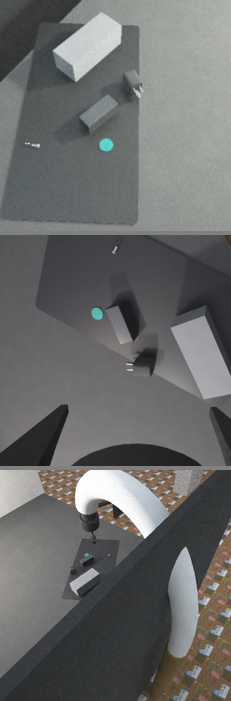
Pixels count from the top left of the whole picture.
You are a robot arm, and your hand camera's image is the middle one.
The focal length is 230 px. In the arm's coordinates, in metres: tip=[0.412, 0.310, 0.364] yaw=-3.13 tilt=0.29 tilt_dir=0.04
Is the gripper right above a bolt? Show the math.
Bolt: pixel (116, 247)
Going straight down, the gripper lands at: (185, 303)
Gap right in the picture ≈ -0.121 m
Gap up in the picture ≈ 0.088 m
Picture right, in the arm's axes = (cos(yaw), sin(yaw)) = (cos(-3.13), sin(-3.13)) = (-1.000, -0.012)
Picture up, in the arm's axes = (-sin(yaw), cos(yaw)) = (0.012, -1.000)
Move = gap right · picture right + gap up · picture up = -0.121 · (-1.000, -0.012) + 0.088 · (0.012, -1.000) = (0.122, -0.087) m
New position = tip + move = (0.412, 0.310) + (0.122, -0.087) = (0.534, 0.223) m
Distance to move = √(0.122² + (-0.087)²) = 0.150 m
Lined up (within 0.02 m)? 0.150 ≥ 0.02, so no
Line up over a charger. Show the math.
Charger: pixel (142, 366)
Going straight down, the gripper lands at: (185, 303)
Gap right in the picture ≈ -0.063 m
Gap up in the picture ≈ -0.117 m
Picture right, in the arm's axes = (cos(yaw), sin(yaw)) = (cos(-3.13), sin(-3.13)) = (-1.000, -0.012)
Picture up, in the arm's axes = (-sin(yaw), cos(yaw)) = (0.012, -1.000)
Move = gap right · picture right + gap up · picture up = -0.063 · (-1.000, -0.012) + (-0.117) · (0.012, -1.000) = (0.062, 0.118) m
New position = tip + move = (0.412, 0.310) + (0.062, 0.118) = (0.474, 0.428) m
Distance to move = √(0.062² + 0.118²) = 0.133 m
Lined up before the move (within 0.02 m)? 0.133 ≥ 0.02, so no
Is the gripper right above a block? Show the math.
Block: pixel (204, 353)
Going straight down, the gripper lands at: (185, 303)
Gap right in the picture ≈ 0.042 m
Gap up in the picture ≈ -0.060 m
Picture right, in the arm's axes = (cos(yaw), sin(yaw)) = (cos(-3.13), sin(-3.13)) = (-1.000, -0.012)
Picture up, in the arm's axes = (-sin(yaw), cos(yaw)) = (0.012, -1.000)
Move = gap right · picture right + gap up · picture up = 0.042 · (-1.000, -0.012) + (-0.060) · (0.012, -1.000) = (-0.043, 0.059) m
New position = tip + move = (0.412, 0.310) + (-0.043, 0.059) = (0.369, 0.369) m
Distance to move = √((-0.043)² + 0.059²) = 0.073 m
Lined up (within 0.02 m)? 0.073 ≥ 0.02, so no
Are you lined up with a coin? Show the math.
Coin: pixel (97, 313)
Going straight down, the gripper lands at: (185, 303)
Gap right in the picture ≈ -0.166 m
Gap up in the picture ≈ -0.035 m
Picture right, in the arm's axes = (cos(yaw), sin(yaw)) = (cos(-3.13), sin(-3.13)) = (-1.000, -0.012)
Picture up, in the arm's axes = (-sin(yaw), cos(yaw)) = (0.012, -1.000)
Move = gap right · picture right + gap up · picture up = -0.166 · (-1.000, -0.012) + (-0.035) · (0.012, -1.000) = (0.166, 0.037) m
New position = tip + move = (0.412, 0.310) + (0.166, 0.037) = (0.578, 0.347) m
Distance to move = √(0.166² + 0.037²) = 0.170 m
Lined up (within 0.02 m)? 0.170 ≥ 0.02, so no
